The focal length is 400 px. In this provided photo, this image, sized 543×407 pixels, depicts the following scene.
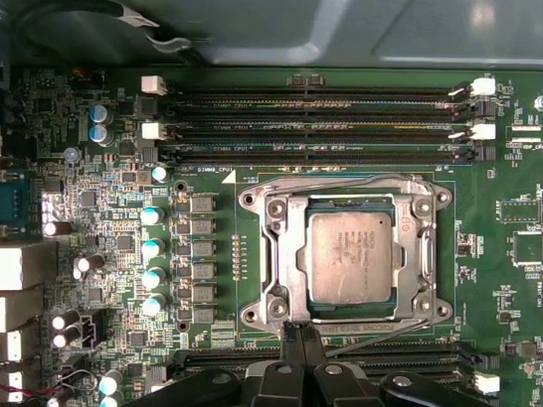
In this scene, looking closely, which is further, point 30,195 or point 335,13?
point 30,195

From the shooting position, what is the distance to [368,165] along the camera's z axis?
19.1 cm

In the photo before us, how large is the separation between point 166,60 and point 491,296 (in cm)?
19.8

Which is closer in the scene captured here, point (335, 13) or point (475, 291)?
point (335, 13)

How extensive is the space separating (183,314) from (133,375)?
0.127 ft

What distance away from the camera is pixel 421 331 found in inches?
7.64

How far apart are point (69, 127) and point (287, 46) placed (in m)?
0.11

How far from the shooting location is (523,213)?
7.70 inches

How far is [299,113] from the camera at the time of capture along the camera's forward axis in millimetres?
191

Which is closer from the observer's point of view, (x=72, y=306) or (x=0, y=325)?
(x=0, y=325)

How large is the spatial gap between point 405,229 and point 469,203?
39 mm

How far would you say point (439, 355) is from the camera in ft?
0.62

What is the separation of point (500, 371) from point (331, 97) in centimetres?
16.3

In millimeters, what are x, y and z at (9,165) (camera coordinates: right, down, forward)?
(-122, -18, 184)

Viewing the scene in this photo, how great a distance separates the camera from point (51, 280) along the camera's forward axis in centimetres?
18.7

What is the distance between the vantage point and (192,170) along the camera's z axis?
0.19 m

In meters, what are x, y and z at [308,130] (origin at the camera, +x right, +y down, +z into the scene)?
(0.018, -0.035, 0.190)

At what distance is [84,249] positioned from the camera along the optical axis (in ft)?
0.62

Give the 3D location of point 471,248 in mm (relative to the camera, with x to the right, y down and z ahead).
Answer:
(101, 23, 195)

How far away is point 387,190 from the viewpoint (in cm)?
19.0

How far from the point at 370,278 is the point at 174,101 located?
124 mm
